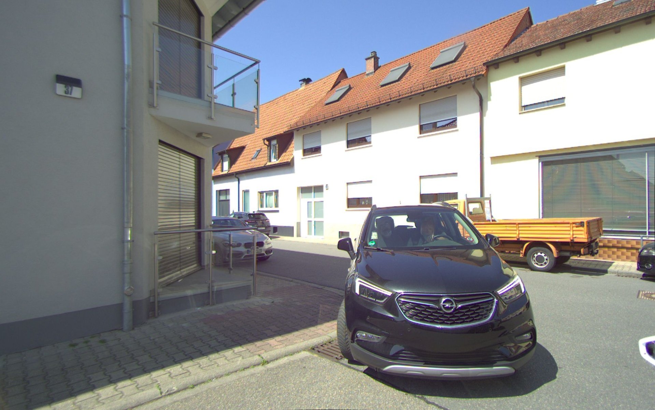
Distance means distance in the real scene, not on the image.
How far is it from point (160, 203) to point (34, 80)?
84.4 inches

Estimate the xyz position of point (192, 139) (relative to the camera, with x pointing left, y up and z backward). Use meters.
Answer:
(2.68, 1.26, -6.54)

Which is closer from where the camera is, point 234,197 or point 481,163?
point 481,163

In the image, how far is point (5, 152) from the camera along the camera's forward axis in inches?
144

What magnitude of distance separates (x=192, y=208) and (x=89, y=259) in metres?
2.79

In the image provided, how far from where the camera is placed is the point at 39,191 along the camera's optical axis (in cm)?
387

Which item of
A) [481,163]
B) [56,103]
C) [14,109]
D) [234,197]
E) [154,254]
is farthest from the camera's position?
[234,197]

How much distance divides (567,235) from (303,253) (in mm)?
7632

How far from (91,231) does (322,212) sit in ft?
48.5

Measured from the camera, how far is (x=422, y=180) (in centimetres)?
1443

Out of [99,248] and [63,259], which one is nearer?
[63,259]

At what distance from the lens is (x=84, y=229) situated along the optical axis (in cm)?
416

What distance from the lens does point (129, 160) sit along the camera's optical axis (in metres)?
4.48

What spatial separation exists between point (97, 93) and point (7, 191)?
145 cm

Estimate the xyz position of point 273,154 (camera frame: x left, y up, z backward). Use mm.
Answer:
(3822, 3412, -22756)

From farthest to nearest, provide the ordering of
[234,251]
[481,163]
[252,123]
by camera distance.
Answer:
1. [481,163]
2. [234,251]
3. [252,123]

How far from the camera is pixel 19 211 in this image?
3765 mm

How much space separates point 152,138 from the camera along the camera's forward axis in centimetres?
499

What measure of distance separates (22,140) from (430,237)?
4.90m

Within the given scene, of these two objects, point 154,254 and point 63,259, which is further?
point 154,254

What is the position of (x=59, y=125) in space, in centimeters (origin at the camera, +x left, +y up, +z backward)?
(321, 93, -398)

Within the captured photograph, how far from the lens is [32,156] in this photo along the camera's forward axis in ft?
12.5

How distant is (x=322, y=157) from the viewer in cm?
1875
